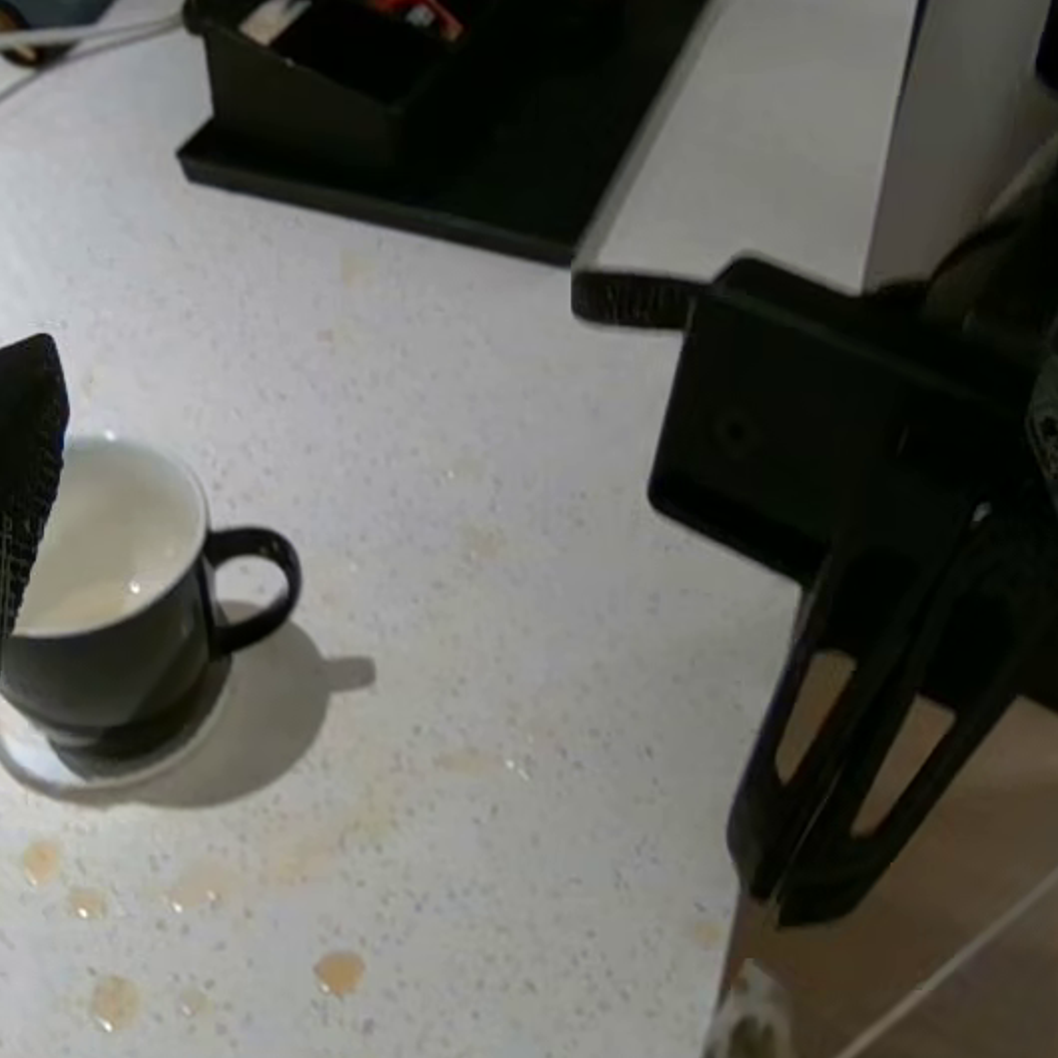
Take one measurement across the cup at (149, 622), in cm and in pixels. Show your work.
Physical size ≈ 10.8 cm
Edge pixels: (109, 751), (194, 478)
Size in pixels = √((194 - 109)² + (751 - 478)²) = 286 px
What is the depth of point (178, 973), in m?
0.430
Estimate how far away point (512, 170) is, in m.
0.740
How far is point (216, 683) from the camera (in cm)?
49.7
